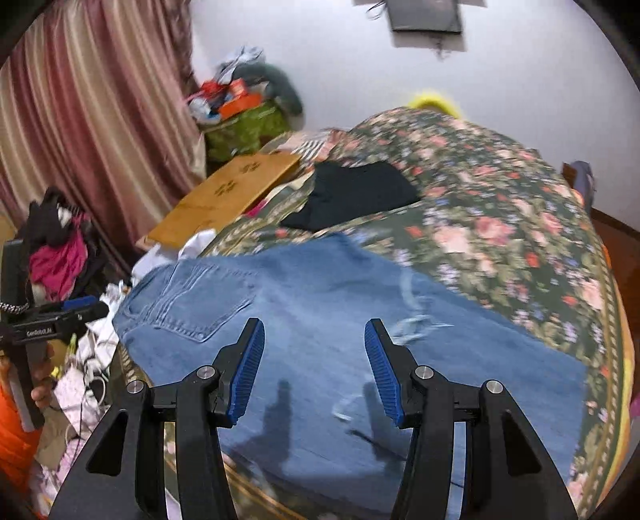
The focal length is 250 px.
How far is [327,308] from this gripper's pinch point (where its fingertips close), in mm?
84

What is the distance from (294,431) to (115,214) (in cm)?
155.6

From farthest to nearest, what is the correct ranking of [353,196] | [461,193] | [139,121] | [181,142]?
[181,142]
[139,121]
[353,196]
[461,193]

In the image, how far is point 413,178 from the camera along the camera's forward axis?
1.721 ft

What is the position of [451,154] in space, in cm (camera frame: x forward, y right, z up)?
(50.7, 34.6, 28.1)

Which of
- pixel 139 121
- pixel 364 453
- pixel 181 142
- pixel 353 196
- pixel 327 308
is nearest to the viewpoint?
pixel 364 453

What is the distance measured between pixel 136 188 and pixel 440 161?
1561 millimetres

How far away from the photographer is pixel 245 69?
3.903 feet

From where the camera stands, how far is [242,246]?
0.427m

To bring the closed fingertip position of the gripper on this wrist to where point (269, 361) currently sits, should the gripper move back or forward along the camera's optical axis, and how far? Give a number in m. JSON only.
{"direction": "forward", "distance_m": 0.049}

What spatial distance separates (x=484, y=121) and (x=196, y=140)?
1.863m

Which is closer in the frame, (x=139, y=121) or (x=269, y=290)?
(x=269, y=290)

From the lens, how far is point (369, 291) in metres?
0.219

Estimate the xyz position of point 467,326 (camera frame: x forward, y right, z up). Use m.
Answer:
(0.182, 0.136, -0.054)

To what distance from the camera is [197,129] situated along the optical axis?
141.0 cm

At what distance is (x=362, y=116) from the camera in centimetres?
136.2

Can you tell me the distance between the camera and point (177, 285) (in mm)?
301

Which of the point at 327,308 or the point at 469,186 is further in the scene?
the point at 469,186

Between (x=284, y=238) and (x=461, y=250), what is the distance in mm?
293

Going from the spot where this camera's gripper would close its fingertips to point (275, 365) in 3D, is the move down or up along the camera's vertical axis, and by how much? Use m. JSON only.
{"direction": "down", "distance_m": 0.040}

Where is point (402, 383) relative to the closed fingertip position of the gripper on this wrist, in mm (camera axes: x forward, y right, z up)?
(-58, 28, -3)

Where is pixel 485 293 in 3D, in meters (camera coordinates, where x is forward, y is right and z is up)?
(0.234, 0.198, -0.032)

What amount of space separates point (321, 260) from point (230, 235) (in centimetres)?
24.2

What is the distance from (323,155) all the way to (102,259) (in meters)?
1.153

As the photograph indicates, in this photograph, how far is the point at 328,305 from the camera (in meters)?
0.215

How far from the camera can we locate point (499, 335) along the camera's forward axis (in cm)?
16.8

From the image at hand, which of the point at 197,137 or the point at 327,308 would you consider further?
the point at 197,137
